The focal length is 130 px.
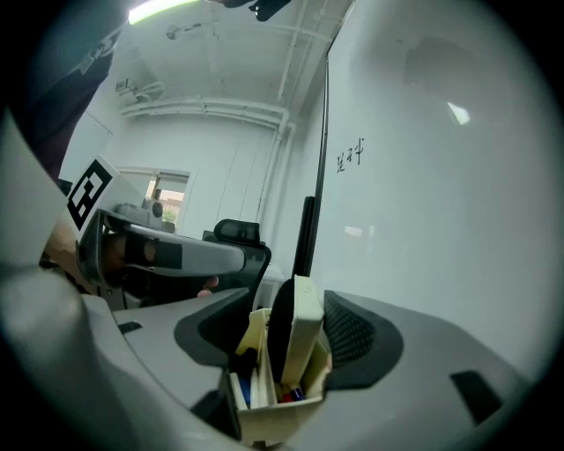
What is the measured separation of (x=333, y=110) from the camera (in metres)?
0.19

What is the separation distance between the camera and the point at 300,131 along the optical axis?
6.599ft

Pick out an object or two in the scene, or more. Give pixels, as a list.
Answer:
- eraser (298, 338)
- whiteboard box (273, 417)

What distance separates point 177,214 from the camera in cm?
171.3

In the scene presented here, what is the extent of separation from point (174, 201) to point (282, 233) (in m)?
1.77

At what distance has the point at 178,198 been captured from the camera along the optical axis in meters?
1.73

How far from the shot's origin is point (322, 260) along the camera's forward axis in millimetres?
160

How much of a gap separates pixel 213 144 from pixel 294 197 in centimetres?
150.5

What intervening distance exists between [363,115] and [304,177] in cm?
154.8

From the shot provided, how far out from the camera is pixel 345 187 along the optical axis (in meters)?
0.14

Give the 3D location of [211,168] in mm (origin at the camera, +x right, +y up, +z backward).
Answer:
(-1068, 823, -1708)

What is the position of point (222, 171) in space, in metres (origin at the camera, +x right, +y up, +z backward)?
(-0.903, 0.775, -1.733)

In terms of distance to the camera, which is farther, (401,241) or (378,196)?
(378,196)

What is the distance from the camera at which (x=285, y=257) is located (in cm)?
170.0

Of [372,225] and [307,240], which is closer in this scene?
[372,225]

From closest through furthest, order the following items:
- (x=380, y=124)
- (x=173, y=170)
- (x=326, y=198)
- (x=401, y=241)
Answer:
(x=401, y=241) → (x=380, y=124) → (x=326, y=198) → (x=173, y=170)

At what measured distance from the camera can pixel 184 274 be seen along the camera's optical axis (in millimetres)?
78

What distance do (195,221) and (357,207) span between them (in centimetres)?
199.9
